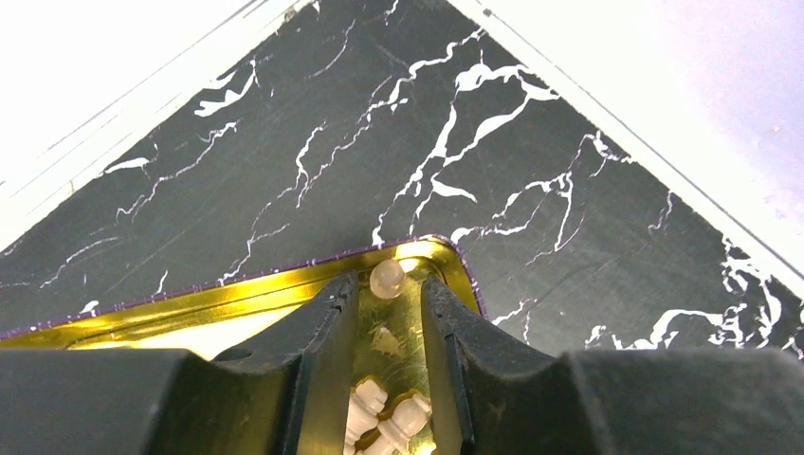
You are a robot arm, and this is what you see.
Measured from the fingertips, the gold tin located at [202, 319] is 8.7cm away.
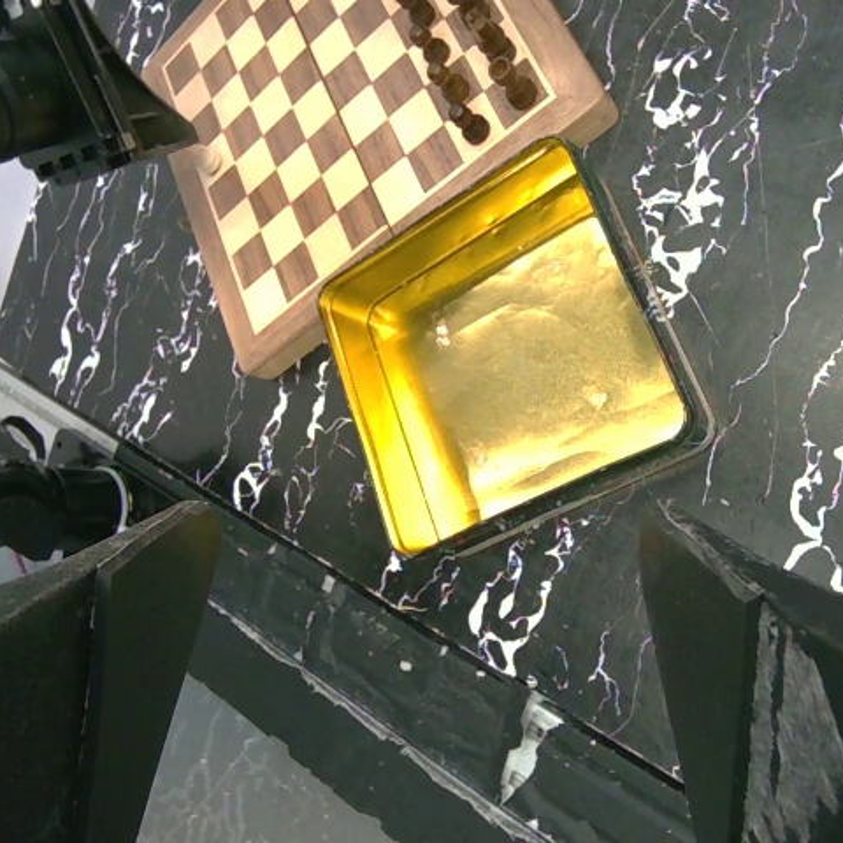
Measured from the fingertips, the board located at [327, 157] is 40.0cm away.
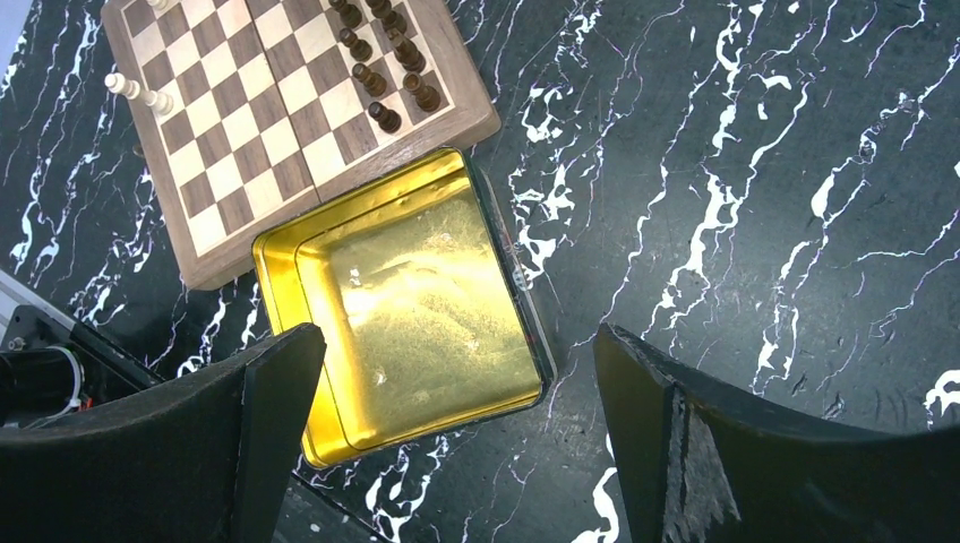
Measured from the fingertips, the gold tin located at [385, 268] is 23.4cm away.
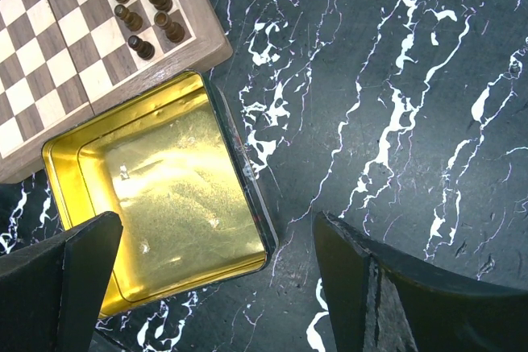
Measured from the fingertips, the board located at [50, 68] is 29.8cm away.
